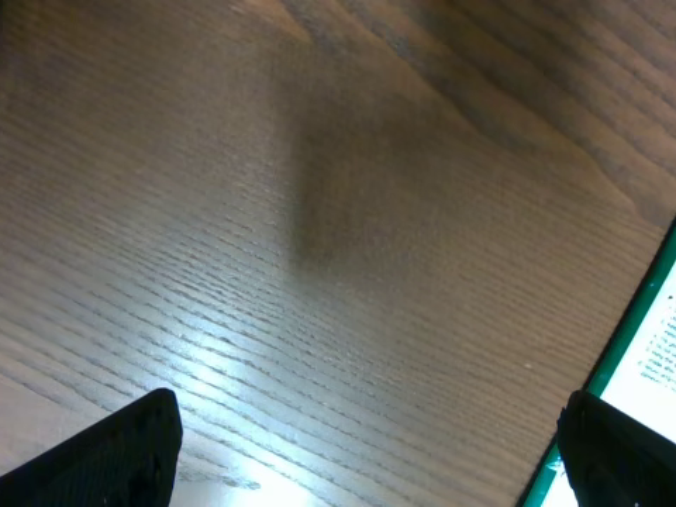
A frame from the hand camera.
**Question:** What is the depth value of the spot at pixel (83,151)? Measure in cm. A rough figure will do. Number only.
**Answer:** 19

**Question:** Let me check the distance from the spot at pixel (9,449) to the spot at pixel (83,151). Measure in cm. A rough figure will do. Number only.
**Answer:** 13

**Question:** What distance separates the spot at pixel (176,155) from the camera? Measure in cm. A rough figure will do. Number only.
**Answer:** 19

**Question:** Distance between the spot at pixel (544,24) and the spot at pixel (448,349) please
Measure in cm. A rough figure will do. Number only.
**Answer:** 15

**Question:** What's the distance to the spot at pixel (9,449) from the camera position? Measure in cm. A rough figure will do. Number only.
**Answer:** 20

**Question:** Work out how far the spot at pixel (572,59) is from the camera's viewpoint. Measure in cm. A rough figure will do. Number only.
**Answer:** 19

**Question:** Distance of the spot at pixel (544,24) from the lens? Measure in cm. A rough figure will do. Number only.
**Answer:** 19

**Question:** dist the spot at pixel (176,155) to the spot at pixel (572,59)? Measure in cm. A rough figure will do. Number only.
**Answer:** 17

